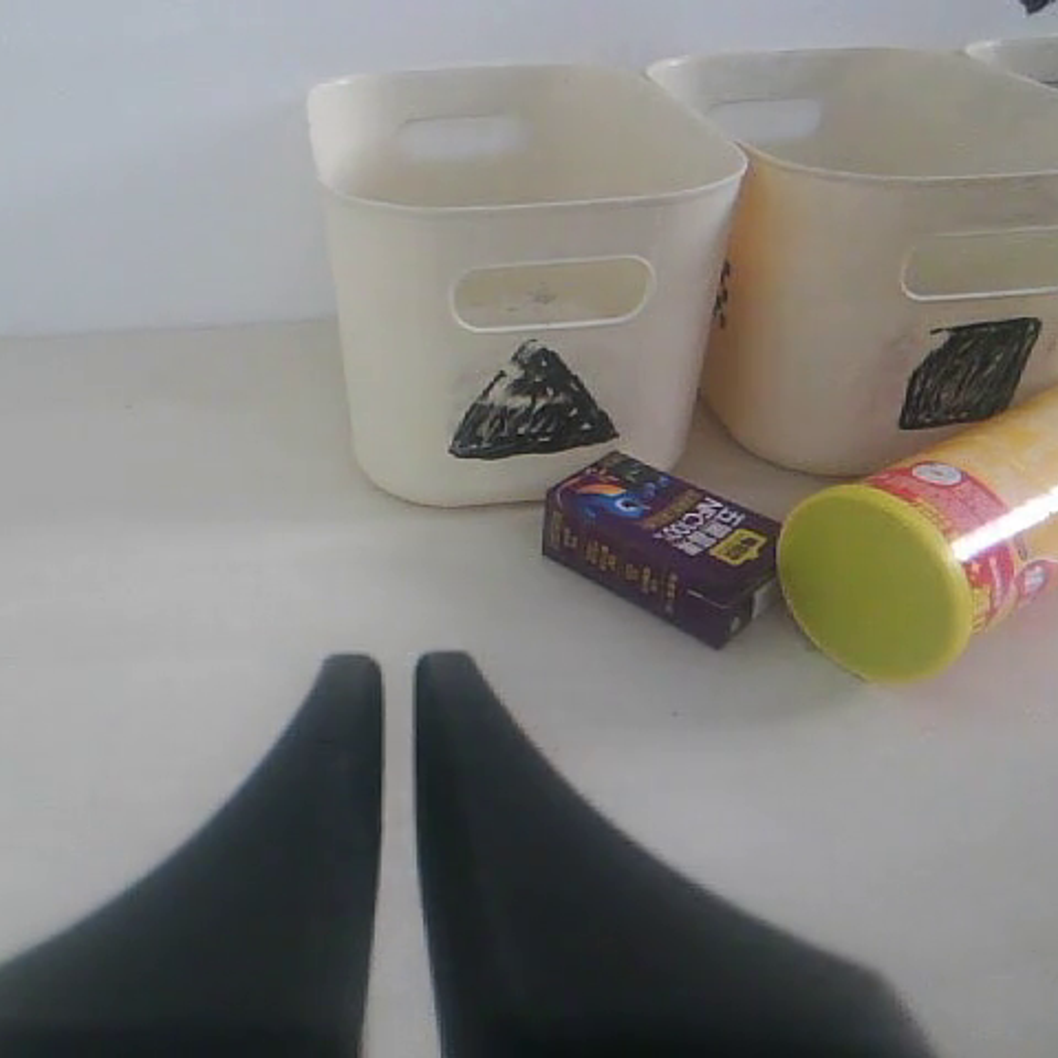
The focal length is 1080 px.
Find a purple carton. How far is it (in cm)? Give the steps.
Position in the image: (664, 543)
Opposite edges: (552, 488), (765, 594)
Apparent size = √((765 - 552)² + (594 - 488)²) = 238 px
Actual size ≈ 9.4 cm
Depth = focal length · actual size / apparent size = 1080 · 9.4 / 238 = 42.7 cm
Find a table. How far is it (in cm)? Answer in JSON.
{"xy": [34, 574], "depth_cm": 45.3}
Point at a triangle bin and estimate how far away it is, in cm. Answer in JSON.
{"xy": [527, 287], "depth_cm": 46.8}
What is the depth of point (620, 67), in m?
0.585
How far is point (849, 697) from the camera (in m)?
0.377
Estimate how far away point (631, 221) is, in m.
0.405
